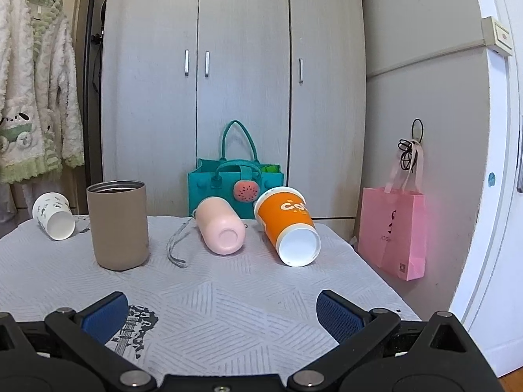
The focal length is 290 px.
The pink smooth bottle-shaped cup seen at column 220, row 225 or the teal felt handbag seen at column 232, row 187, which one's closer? pink smooth bottle-shaped cup
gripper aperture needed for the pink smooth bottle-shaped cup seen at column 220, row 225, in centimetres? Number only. 5.8
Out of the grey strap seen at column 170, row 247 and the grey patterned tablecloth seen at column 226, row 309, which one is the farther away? grey strap
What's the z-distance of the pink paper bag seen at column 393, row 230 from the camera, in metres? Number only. 0.824
